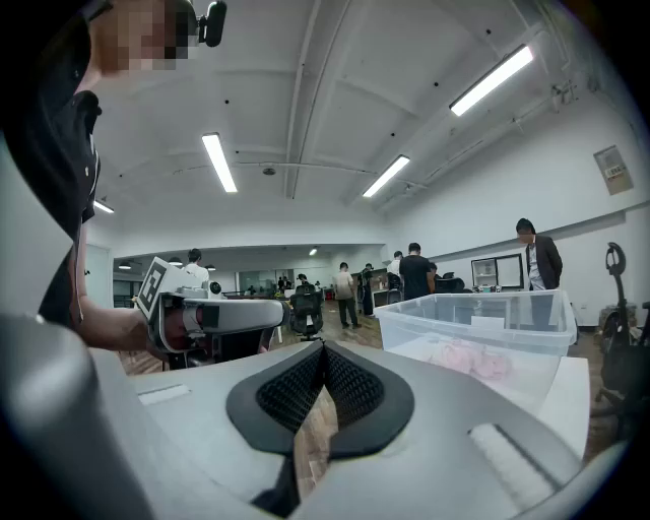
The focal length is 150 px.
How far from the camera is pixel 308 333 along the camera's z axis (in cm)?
226.8

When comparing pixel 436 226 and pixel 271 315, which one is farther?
pixel 436 226

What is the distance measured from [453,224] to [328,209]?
2950 mm

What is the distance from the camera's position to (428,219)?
3.075m

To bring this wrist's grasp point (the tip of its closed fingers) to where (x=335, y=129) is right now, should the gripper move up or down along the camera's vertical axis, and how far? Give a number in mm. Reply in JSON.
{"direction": "up", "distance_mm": 2100}

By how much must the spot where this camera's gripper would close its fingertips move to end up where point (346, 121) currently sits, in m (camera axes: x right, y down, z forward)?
(0.332, -2.135, 1.696)

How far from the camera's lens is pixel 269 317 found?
0.123 meters

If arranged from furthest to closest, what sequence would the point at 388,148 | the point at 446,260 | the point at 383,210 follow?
the point at 383,210, the point at 446,260, the point at 388,148

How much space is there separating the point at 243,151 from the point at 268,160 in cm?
50.3

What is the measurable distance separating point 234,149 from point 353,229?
129.07 inches

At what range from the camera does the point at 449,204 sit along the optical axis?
2514mm

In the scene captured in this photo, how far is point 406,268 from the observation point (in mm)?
2025

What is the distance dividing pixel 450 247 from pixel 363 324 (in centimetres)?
252.3

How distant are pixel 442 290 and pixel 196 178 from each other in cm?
466.8

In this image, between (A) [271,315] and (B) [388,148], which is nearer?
(A) [271,315]

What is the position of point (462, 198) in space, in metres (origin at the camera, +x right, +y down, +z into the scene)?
(2.613, -1.186, 2.207)

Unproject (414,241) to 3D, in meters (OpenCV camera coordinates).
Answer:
(2.269, -0.498, 3.530)

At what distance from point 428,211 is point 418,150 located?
140.9 cm

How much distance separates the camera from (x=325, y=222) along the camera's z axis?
3.880m

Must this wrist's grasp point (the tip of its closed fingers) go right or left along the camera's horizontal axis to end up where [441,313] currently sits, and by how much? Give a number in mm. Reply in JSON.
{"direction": "right", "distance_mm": 604}

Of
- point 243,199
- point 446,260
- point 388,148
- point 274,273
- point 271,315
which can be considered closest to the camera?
point 271,315

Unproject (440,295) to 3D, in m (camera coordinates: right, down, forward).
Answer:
(0.602, 0.178, 0.680)

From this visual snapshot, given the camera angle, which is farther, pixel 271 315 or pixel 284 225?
pixel 284 225

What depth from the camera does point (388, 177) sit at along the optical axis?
2.299m

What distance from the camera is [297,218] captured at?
367.8 centimetres

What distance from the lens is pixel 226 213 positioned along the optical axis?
3184mm

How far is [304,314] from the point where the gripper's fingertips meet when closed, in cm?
238.4
